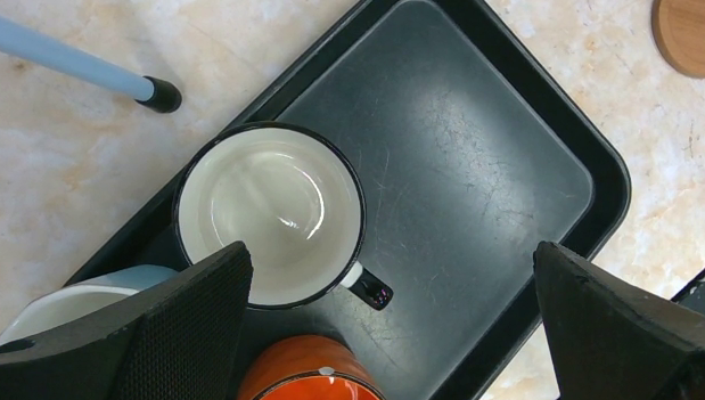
* **the dark-rimmed white mug at (270, 211) vs point (460, 334) nearer:** the dark-rimmed white mug at (270, 211)
* **distance to point (100, 21) minus distance to point (157, 382):** 0.220 metres
* **point (230, 185) depth (from camera):** 0.239 metres
